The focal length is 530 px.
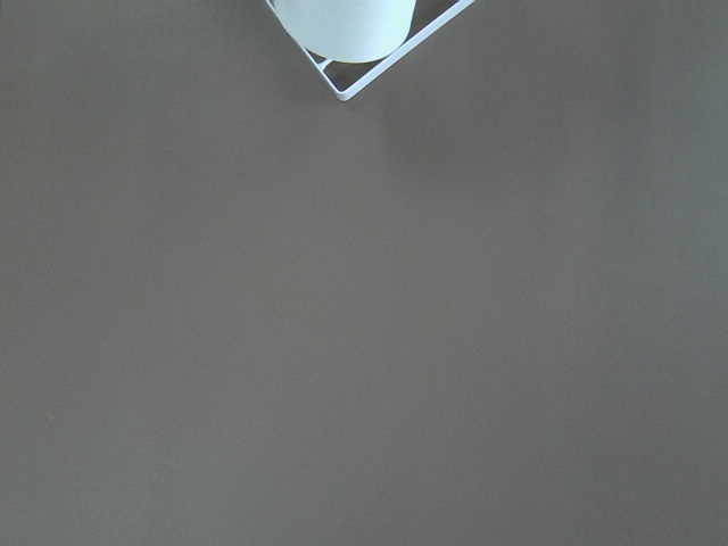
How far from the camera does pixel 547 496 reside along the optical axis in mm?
359

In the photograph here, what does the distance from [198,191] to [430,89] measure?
0.180 metres

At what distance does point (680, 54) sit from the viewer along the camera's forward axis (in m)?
0.359

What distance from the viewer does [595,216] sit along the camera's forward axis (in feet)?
1.179

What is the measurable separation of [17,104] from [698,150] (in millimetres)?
487

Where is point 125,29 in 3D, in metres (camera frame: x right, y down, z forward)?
(-0.175, -0.181, 0.386)

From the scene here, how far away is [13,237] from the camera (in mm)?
390

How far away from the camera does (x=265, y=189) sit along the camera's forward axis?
1.234ft

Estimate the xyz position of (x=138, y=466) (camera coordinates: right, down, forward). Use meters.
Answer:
(-0.163, 0.138, 0.381)

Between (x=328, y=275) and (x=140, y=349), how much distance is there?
147mm

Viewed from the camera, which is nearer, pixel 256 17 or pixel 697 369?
pixel 697 369

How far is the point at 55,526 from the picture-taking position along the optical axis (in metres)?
0.385

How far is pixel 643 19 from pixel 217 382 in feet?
1.273

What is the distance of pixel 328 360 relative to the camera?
1.217ft

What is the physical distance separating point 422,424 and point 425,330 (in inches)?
2.57

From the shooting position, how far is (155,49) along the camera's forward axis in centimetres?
38.4

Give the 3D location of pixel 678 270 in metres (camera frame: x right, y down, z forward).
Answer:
(0.211, -0.004, 0.355)

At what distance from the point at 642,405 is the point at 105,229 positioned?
396mm

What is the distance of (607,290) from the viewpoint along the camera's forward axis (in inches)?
14.09
